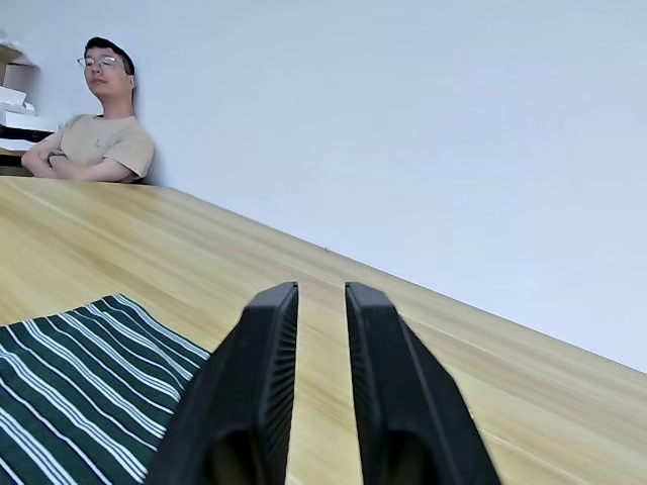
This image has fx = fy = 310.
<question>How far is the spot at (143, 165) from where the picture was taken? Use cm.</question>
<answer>102.8 cm</answer>
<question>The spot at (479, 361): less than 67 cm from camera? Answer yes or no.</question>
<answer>yes</answer>
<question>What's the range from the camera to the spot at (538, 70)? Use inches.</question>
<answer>23.3 in</answer>
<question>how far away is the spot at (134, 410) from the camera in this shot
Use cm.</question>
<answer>26.8 cm</answer>
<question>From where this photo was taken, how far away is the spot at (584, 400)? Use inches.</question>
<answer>17.7 in</answer>
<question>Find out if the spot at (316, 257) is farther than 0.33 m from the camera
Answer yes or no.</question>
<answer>yes</answer>
